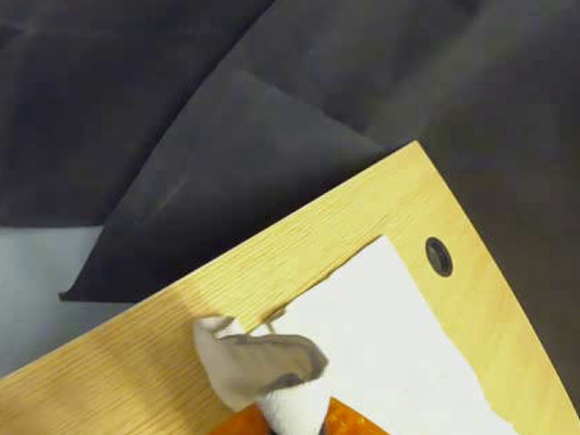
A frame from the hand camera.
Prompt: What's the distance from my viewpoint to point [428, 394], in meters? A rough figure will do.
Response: 0.38

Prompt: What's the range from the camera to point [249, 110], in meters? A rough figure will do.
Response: 0.56

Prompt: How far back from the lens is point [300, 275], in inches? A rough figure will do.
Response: 14

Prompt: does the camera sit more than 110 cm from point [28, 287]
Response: No.

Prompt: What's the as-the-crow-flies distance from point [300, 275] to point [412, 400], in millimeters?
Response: 177

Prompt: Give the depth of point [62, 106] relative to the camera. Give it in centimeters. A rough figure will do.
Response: 47

